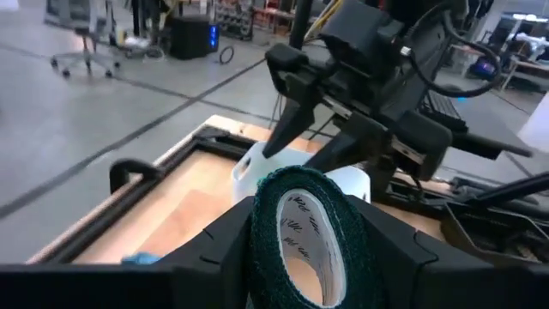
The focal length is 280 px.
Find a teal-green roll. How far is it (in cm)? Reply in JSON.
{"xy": [305, 231], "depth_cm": 9.8}
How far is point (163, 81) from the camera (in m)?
3.25
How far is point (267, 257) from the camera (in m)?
0.07
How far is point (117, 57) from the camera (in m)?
3.59
